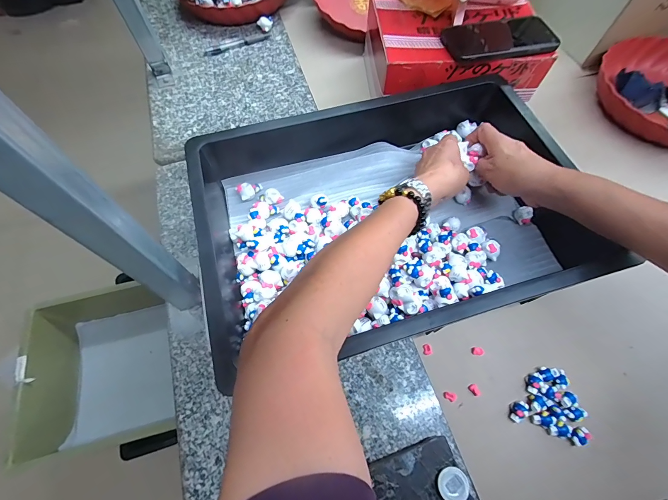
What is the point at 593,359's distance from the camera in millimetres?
388

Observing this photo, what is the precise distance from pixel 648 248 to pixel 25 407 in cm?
109.7

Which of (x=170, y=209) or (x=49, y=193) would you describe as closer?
(x=49, y=193)

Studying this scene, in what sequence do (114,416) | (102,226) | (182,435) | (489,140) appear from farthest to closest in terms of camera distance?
1. (114,416)
2. (489,140)
3. (182,435)
4. (102,226)

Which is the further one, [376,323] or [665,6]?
[665,6]

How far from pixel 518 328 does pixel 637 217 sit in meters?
0.18

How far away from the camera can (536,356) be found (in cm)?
39.5

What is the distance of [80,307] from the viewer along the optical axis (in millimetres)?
870

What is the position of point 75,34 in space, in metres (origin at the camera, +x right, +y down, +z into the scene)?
(-1.562, -1.302, 1.923)

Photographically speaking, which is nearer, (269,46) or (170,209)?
(170,209)

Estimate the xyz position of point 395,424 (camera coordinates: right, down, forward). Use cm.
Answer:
(6.8, 19.1, 34.7)

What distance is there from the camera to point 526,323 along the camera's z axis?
0.41 metres

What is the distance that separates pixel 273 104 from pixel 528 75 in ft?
1.33

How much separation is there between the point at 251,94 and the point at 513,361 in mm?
577

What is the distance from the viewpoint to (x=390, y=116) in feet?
1.61

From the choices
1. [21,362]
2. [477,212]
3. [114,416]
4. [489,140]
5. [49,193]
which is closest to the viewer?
[49,193]

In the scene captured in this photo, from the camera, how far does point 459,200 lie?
458 millimetres

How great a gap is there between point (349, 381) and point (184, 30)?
736mm

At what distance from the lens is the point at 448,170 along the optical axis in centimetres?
35.6

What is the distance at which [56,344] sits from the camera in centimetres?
80.2

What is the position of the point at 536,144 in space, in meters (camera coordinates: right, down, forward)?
(0.265, -0.138, 0.416)

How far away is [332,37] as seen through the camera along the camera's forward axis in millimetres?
639

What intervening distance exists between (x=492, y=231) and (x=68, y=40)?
8.779ft
